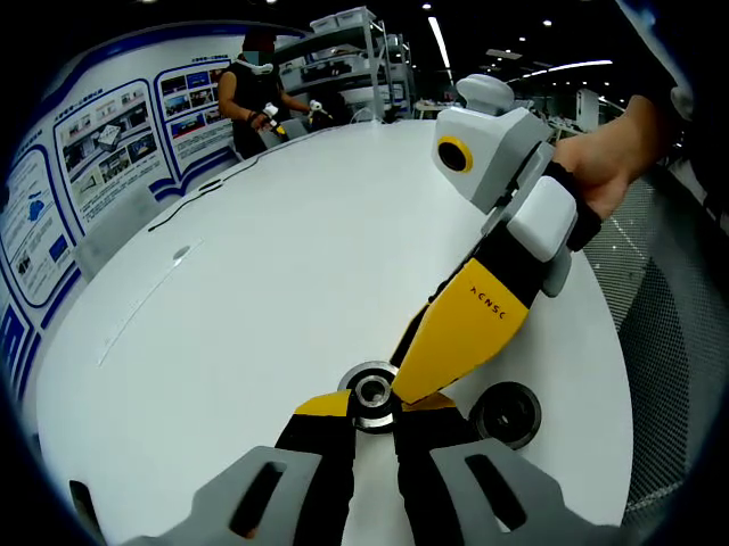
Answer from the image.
Of the point at (338, 133) and the point at (488, 211), the one in front from the camera's view is the point at (488, 211).
The image puts the point at (316, 155) at a depth of 27.4 inches.
The range from the camera to the point at (340, 407) is 3.5 inches.
When the point at (415, 309) and the point at (246, 185) are compared by camera distance, the farther is the point at (246, 185).
The point at (268, 345) appears at a camera distance of 7.0 inches.
